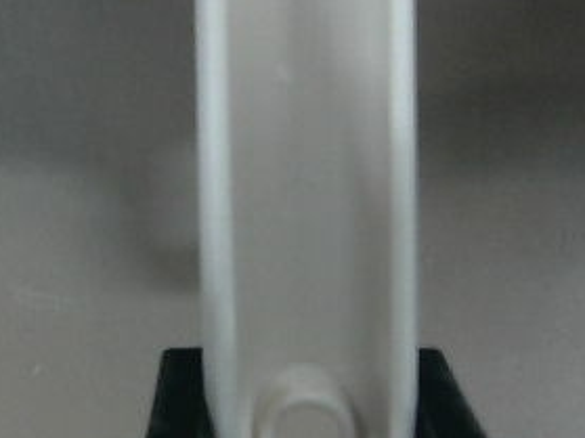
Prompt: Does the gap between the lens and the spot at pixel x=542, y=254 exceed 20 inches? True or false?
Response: False

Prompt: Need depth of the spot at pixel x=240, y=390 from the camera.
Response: 6.1 inches

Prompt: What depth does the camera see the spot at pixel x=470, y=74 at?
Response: 8.3 inches

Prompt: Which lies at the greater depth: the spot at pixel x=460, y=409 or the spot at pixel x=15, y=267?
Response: The spot at pixel x=15, y=267

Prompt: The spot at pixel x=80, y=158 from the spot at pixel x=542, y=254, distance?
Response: 4.2 inches

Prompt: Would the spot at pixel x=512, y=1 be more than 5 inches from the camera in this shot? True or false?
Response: True

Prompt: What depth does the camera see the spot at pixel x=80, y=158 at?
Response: 8.4 inches

